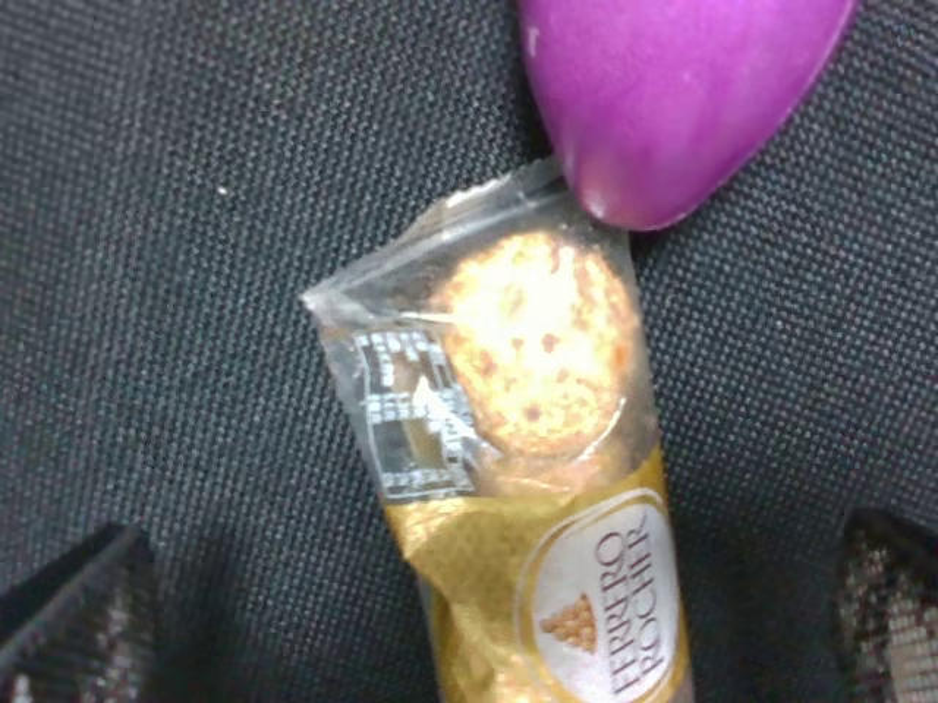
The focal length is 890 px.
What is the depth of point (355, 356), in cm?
14.1
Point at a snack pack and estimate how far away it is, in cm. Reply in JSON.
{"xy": [484, 340], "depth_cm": 13.3}
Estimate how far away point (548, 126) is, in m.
0.124
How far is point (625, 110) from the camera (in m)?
0.112
